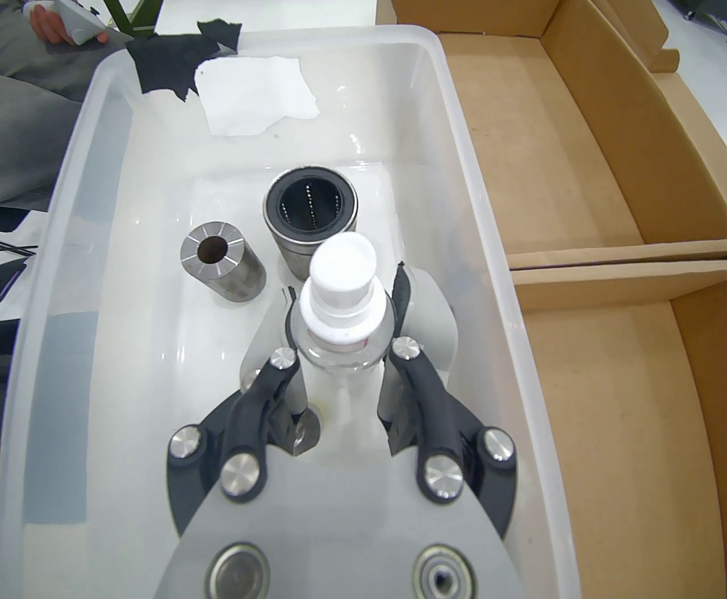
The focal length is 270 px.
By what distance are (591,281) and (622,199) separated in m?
0.170

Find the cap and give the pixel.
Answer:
(343, 263)

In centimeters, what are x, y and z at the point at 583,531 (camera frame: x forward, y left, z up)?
(15.8, -15.2, -16.1)

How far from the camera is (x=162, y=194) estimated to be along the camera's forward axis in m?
0.204

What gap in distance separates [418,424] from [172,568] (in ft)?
0.189

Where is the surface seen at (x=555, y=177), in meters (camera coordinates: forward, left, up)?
(0.240, -0.188, 0.103)

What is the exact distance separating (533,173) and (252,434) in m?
0.296

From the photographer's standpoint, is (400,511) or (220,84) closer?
(400,511)

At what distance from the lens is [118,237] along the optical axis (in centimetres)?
15.1

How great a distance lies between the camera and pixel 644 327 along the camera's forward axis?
0.654ft

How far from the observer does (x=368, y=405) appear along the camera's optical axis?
184mm

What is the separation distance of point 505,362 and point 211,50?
0.225 m

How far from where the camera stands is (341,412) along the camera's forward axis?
0.599ft

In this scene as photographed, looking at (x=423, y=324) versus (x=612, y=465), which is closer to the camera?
(x=423, y=324)

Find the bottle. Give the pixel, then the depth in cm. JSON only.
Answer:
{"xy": [341, 353], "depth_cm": 9.7}

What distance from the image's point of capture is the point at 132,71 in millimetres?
150

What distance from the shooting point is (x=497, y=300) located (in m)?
0.106

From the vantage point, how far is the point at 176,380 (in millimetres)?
185

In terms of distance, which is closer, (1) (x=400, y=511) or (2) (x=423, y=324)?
(1) (x=400, y=511)

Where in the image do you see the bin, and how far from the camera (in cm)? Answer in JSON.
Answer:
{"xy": [477, 227], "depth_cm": 11.5}
